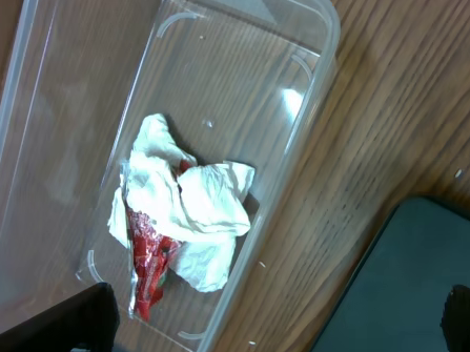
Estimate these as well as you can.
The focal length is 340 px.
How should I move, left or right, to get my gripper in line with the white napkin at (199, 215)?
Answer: I'm going with left.
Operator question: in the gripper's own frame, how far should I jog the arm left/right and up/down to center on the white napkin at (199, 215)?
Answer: Move 6.2 cm to the left and 6.4 cm down.
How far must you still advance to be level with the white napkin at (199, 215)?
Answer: Roughly 15.2 cm ahead of the tips.
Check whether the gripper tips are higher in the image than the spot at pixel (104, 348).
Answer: Yes.
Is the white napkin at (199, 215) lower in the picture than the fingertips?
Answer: No.
